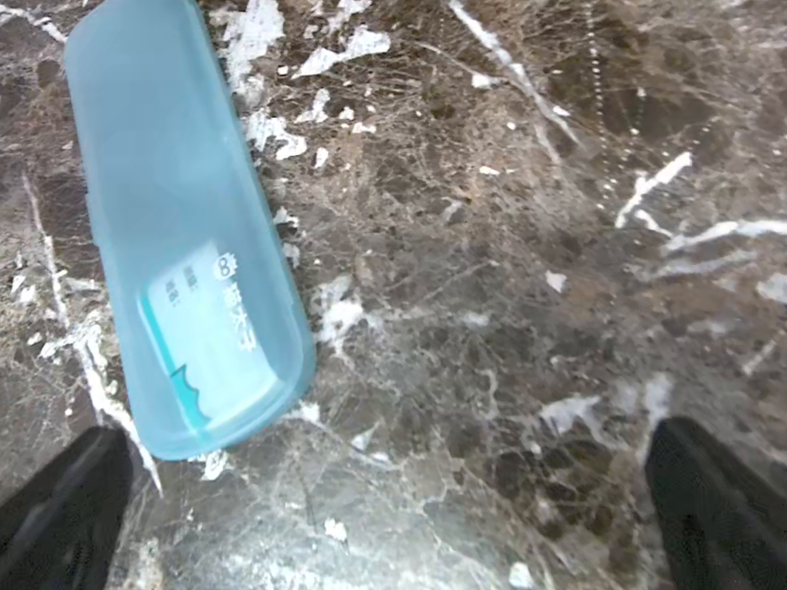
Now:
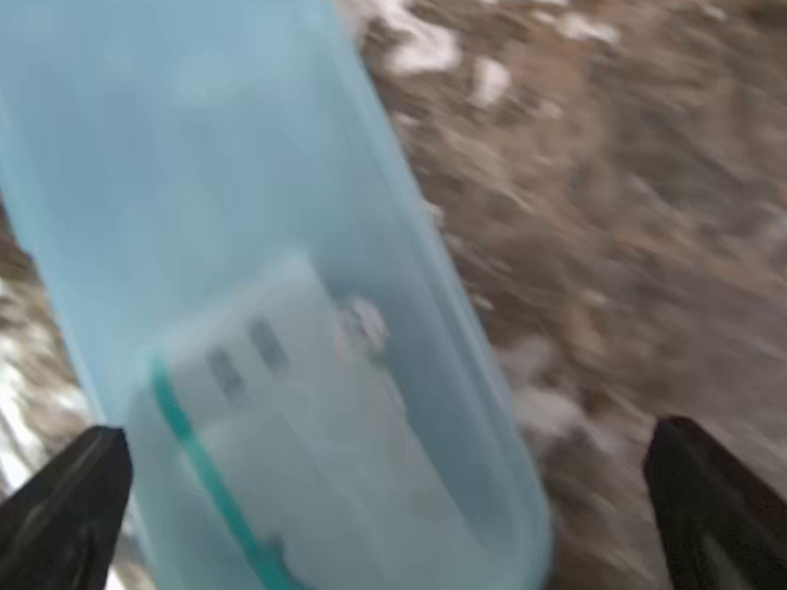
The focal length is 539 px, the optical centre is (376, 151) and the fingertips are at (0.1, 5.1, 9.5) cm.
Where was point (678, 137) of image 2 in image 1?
[405, 171]
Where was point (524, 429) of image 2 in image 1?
[334, 322]
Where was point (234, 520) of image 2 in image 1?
[167, 359]
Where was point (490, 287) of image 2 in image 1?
[320, 253]
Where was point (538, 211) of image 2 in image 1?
[342, 214]
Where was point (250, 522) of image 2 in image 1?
[174, 359]
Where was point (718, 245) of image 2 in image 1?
[424, 219]
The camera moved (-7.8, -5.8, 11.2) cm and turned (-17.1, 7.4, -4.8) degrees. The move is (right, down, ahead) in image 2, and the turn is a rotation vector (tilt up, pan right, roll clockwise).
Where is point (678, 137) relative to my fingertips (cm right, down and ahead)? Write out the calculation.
Same point in image 1: (405, 171)
Lens distortion: small
Without the rotation = (405, 171) rotated by (17.1, -7.4, 4.8) degrees = (340, 6)
Shift in x = 340 - 678 = -338 px
Pixels from centre = 340 - 376 = -36 px
Depth = (focal length · move right - pixels from centre · move ahead) / shift = (539 · (-7.8) - (-36) · 11.2) / (-338) = (-4204.2 - (-403.2)) / (-338) = -3801 / (-338) = 11.2 cm
Right of the camera = (x - centre x) · depth / focal length = (678 - 376) · 11.2 / 539 = 6.3 cm
Down from the camera = (y - centre y) · depth / focal length = (137 - 151) · 11.2 / 539 = -0.3 cm
From the fingertips = (right, down, depth) - fingertips = (6.3, -0.3, 11.2) - (0.1, 5.1, 9.5) = (6.2, -5.4, 1.7) cm
If I closed now, would that point be between the fingertips? no
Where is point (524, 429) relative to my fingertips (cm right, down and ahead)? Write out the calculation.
Same point in image 1: (334, 322)
Lens distortion: small
Without the rotation = (334, 322) rotated by (17.1, -7.4, 4.8) degrees = (259, 150)
Shift in y = 150 - 429 = -279 px
Pixels from centre = 150 - 151 = -1 px
Depth = (focal length · move down - pixels from centre · move ahead) / shift = (539 · (-5.8) - (-1) · 11.2) / (-279) = (-3126.2 - (-11.2)) / (-279) = -3115 / (-279) = 11.2 cm
Right of the camera ≈ 3.1 cm
Down from the camera ≈ 5.4 cm
From the fingertips = (right, down, depth) - fingertips = (3.1, 5.4, 11.2) - (0.1, 5.1, 9.5) = (3.0, 0.3, 1.7) cm
If I closed now, would that point be between the fingertips? maybe
